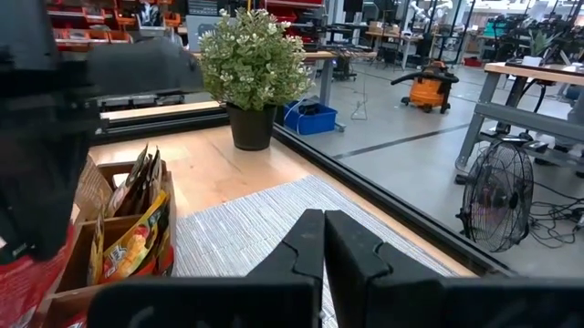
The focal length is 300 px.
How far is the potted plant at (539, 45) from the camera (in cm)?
189.7
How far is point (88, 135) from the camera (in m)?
0.16
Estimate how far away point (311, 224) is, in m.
0.09
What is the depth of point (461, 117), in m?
3.75
